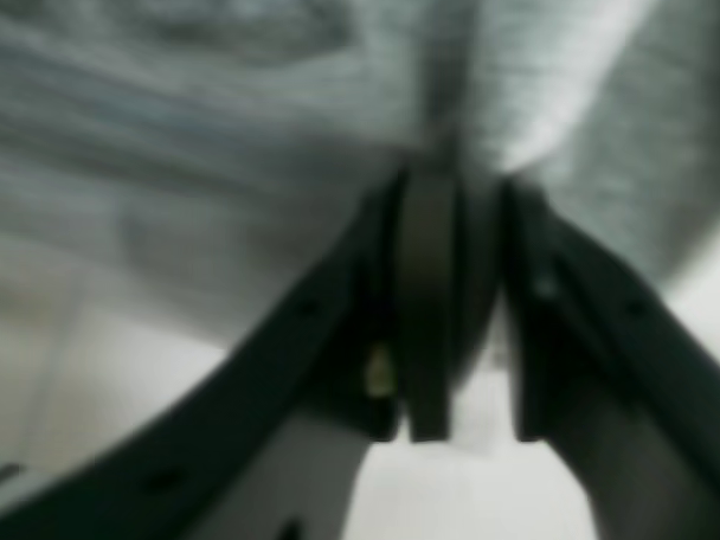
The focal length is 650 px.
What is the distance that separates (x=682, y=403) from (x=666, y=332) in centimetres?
1.4

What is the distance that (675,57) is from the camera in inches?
5.04

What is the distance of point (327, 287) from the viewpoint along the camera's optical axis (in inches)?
3.61

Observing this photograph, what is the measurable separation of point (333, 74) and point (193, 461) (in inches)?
3.91

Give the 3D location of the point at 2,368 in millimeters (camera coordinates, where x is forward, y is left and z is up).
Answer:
(225, 108, -30)

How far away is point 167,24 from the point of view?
0.500ft

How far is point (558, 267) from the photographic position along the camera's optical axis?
9.2cm

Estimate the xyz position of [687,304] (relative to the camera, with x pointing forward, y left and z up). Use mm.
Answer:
(151, -82, -9)

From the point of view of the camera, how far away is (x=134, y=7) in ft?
0.505

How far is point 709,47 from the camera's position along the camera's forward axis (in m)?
0.127

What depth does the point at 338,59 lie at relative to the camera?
0.141 metres

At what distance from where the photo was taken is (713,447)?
0.185ft

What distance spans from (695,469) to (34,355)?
0.207 meters

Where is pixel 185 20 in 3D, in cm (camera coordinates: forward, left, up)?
(15.1, 3.8, 5.6)

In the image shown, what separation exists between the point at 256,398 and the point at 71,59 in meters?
0.119

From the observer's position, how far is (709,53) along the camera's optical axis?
127mm
